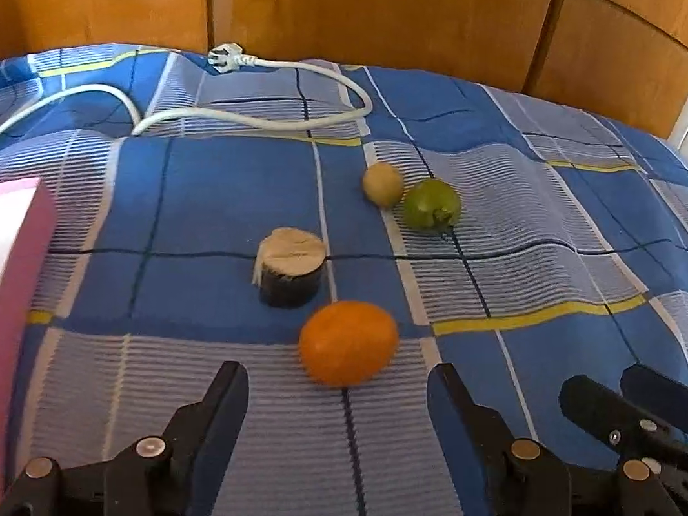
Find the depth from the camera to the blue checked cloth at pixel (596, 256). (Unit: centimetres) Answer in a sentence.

From where the picture was taken, the blue checked cloth at pixel (596, 256) is about 23.0 centimetres away.

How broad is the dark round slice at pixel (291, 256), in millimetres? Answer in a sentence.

The estimated width of the dark round slice at pixel (291, 256) is 29 millimetres.

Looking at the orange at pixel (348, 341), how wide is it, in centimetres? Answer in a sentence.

The true width of the orange at pixel (348, 341) is 3.8 centimetres.

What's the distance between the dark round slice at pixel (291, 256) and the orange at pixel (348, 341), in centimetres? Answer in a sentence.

The Euclidean distance from the dark round slice at pixel (291, 256) to the orange at pixel (348, 341) measures 4.9 centimetres.

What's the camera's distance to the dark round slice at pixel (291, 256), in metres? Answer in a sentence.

The estimated depth of the dark round slice at pixel (291, 256) from the camera is 0.170 metres.

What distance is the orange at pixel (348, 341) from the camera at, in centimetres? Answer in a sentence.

From where the picture was taken, the orange at pixel (348, 341) is about 14.0 centimetres away.

